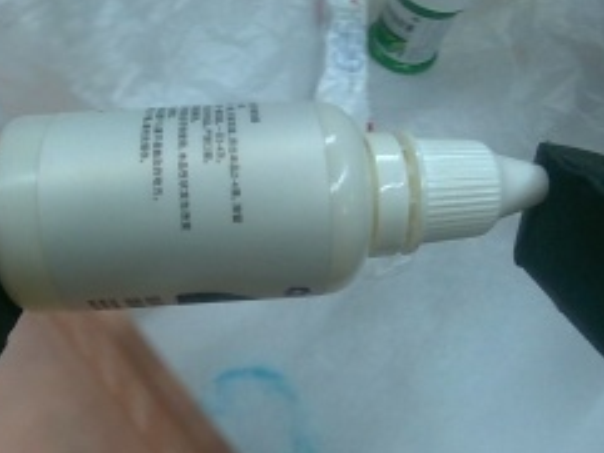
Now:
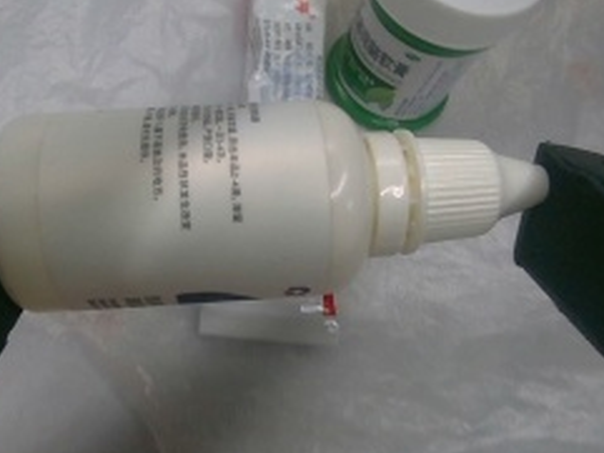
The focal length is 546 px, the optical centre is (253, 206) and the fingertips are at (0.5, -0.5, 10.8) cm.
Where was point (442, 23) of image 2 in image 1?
out of view
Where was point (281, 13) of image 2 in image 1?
[343, 3]
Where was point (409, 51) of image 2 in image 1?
[414, 15]
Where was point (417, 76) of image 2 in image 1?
[418, 32]
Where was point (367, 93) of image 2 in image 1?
[391, 46]
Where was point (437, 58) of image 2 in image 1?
[428, 20]
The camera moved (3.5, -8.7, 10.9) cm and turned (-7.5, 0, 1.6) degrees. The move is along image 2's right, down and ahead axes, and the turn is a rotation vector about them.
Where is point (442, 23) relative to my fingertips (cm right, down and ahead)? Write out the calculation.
Same point in image 1: out of view, so can't triangulate
Depth by eye ≈ 12.1 cm
Right of the camera = (x − centre x) × depth ÷ focal length = (442 − 253) × 12.1 ÷ 546 = 4.2 cm
Down from the camera = (y − centre y) × depth ÷ focal length = (23 − 206) × 12.1 ÷ 546 = -4.1 cm
Offset = (right, down, depth) − fingertips = (4.2, -4.1, 12.1) − (0.5, -0.5, 10.8) = (3.7, -3.6, 1.3) cm
Between the fingers? no
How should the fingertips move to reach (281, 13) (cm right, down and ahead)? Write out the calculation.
Same point in image 1: (343, 3)
Lens distortion: small
Without the rotation = (343, 3) rotated by (7.5, 0, -1.6) degrees = (341, -86)
Shift in y = -86 − 13 = -99 px
Pixels from centre = -86 − 206 = -292 px
Depth = (focal length × move down − pixels from centre × move ahead) ÷ shift = (546 × (-8.7) − (-292) × 10.9) ÷ (-99) = (-4750.2 − (-3182.8)) ÷ (-99) = -1567.4 ÷ (-99) = 15.8 cm
Right of the camera = (x − centre x) × depth ÷ focal length = (281 − 253) × 15.8 ÷ 546 = 0.8 cm
Down from the camera = (y − centre y) × depth ÷ focal length = (13 − 206) × 15.8 ÷ 546 = -5.6 cm
Offset = (right, down, depth) − fingertips = (0.8, -5.6, 15.8) − (0.5, -0.5, 10.8) = (0.3, -5.1, 5.0) cm
Between the fingers? no
